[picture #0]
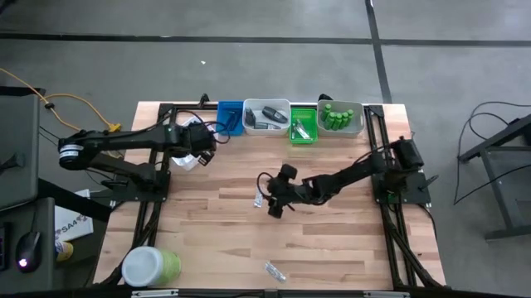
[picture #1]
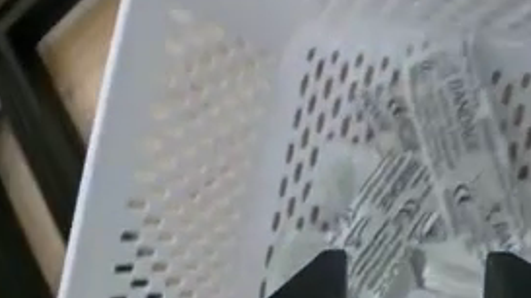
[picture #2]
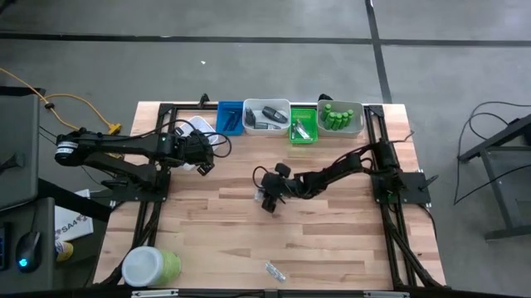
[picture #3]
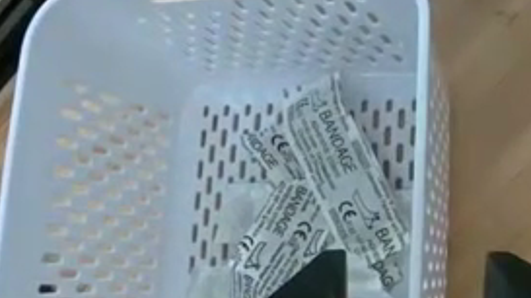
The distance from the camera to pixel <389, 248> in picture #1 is 21.7 cm.
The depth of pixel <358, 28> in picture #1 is 25.0 cm.
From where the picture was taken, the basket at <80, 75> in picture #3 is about 25.4 cm away.
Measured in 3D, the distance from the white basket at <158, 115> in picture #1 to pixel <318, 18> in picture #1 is 7.9 cm.
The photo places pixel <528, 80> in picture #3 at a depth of 23.8 cm.
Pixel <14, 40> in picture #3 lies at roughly 34.8 cm from the camera.
